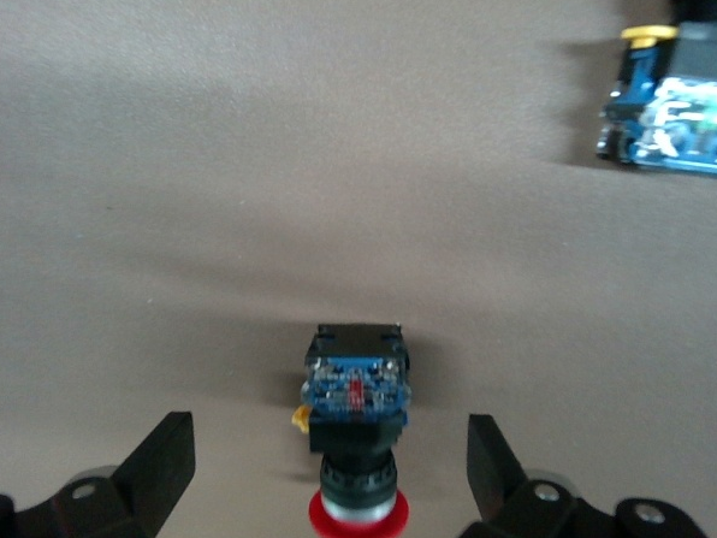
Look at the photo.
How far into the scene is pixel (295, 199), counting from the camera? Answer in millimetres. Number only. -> 166
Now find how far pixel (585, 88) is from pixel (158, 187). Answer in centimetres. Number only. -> 15.0
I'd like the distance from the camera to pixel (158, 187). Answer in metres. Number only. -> 0.167
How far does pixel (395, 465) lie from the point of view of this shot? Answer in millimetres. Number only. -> 178
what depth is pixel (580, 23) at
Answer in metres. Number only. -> 0.145
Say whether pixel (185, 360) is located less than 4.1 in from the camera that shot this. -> no
